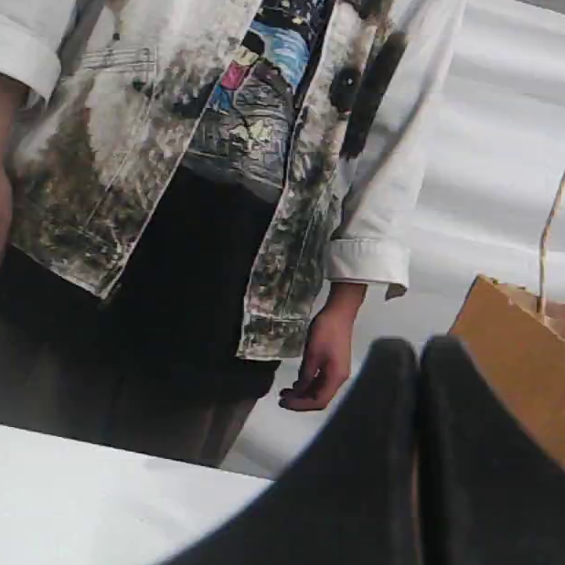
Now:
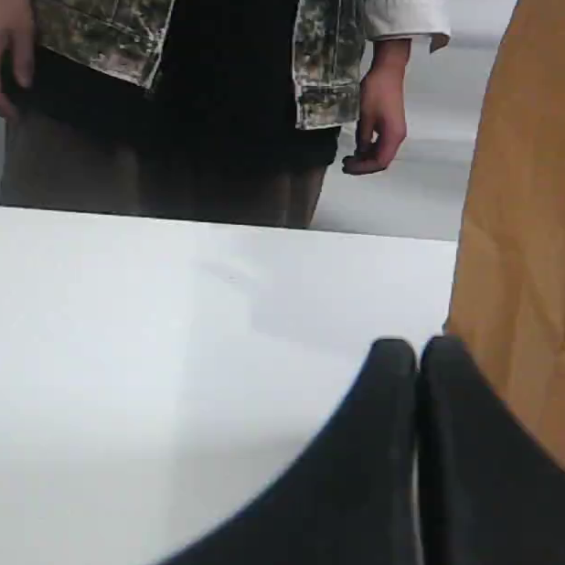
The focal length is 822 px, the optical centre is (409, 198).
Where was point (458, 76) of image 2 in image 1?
[406, 320]
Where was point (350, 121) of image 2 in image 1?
[293, 356]
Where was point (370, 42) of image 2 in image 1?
[328, 282]
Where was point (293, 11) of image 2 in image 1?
[257, 243]
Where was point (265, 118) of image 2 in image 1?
[211, 341]
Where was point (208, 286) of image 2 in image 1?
[118, 523]
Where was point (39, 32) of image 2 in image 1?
[11, 229]
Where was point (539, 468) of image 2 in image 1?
on the gripper
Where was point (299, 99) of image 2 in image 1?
[245, 327]
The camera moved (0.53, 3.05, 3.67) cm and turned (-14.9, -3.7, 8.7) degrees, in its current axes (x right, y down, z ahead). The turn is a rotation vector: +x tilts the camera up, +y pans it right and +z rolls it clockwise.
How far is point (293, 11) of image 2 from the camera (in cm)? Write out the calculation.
In image 1: (257, 243)
Lens distortion: small
With the camera's turn undone = (257, 243) rotated by (14.9, 3.7, -8.7) degrees = (302, 47)
Shift in y = 47 − 11 = 36 px
Pixels from centre = 47 − 198 = -151 px
Depth = (focal length × move down − pixels from centre × move ahead) ÷ shift = (822 × 3.05 − (-151) × 3.67) ÷ 36 = (2507.1 − (-554.17)) ÷ 36 = 3061.27 ÷ 36 = 85.0 cm
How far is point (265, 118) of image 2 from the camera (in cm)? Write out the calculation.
In image 1: (211, 341)
Lens distortion: small
With the camera's turn undone = (211, 341) rotated by (14.9, 3.7, -8.7) degrees = (276, 149)
Shift in y = 149 − 118 = 31 px
Pixels from centre = 149 − 198 = -49 px
Depth = (focal length × move down − pixels from centre × move ahead) ÷ shift = (822 × 3.05 − (-49) × 3.67) ÷ 31 = (2507.1 − (-179.83)) ÷ 31 = 2686.93 ÷ 31 = 86.7 cm
